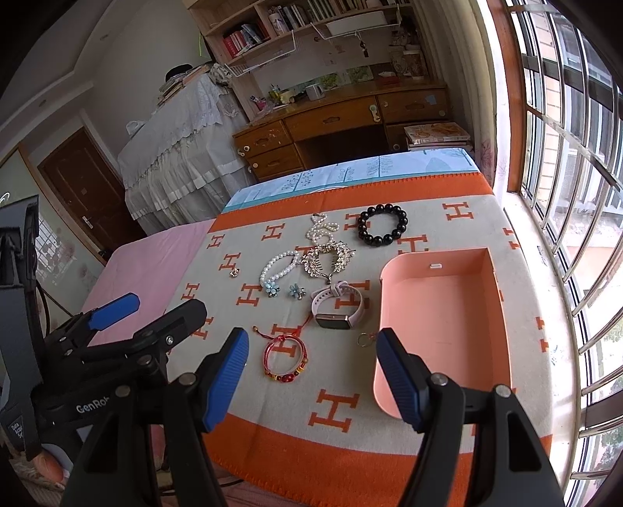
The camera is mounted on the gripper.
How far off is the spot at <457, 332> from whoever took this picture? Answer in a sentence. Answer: The depth of the spot at <457, 332> is 0.220 m.
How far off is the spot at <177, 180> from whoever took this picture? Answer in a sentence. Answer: The depth of the spot at <177, 180> is 1.426 m.
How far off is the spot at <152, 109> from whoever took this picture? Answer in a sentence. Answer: The depth of the spot at <152, 109> is 1.309 m.
